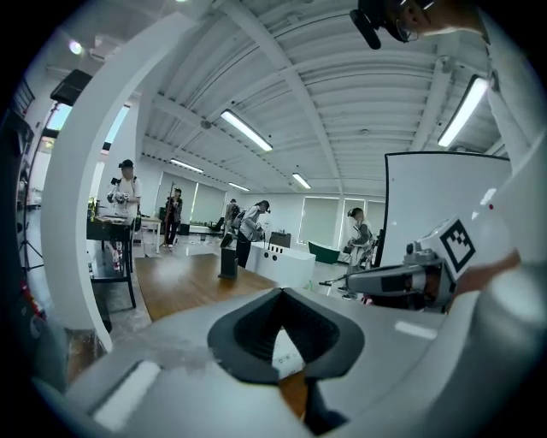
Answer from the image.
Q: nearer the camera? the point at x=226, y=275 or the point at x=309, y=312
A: the point at x=309, y=312
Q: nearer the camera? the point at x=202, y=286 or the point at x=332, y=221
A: the point at x=202, y=286
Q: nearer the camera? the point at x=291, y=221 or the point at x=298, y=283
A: the point at x=298, y=283
